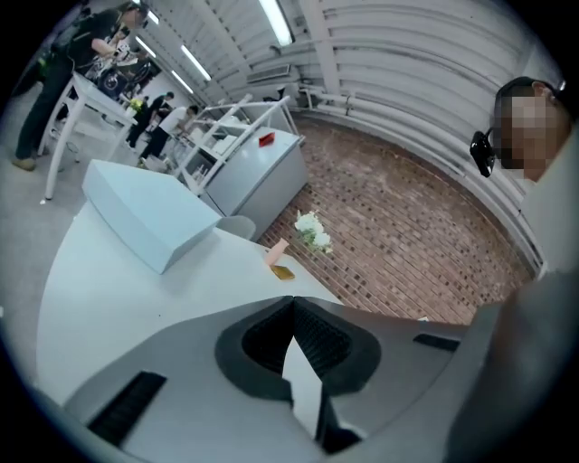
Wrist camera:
Operator: Which is more close to camera, pixel x=344, y=250 or pixel x=293, y=145?
Robot: Pixel x=293, y=145
Operator: What distance is there between pixel x=363, y=231 and pixel x=173, y=238?
Robot: Around 52.3 in
Operator: Find the distance between pixel x=363, y=231 and the camera.
Robot: Around 47.1 in
